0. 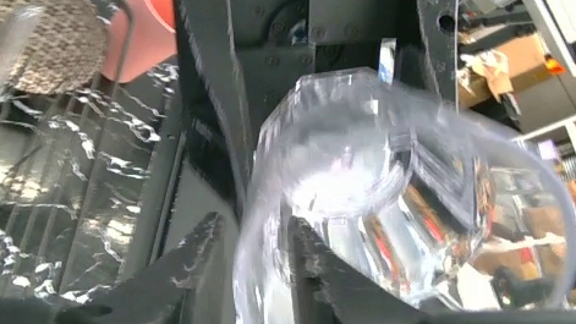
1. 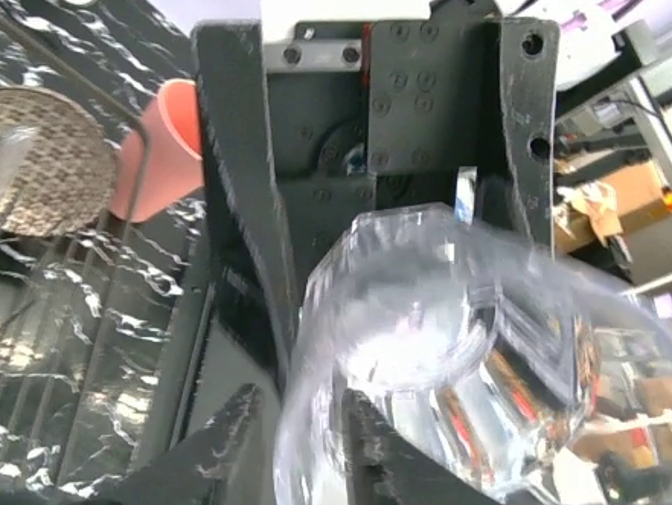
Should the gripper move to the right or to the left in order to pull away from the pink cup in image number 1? right
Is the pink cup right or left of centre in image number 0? left
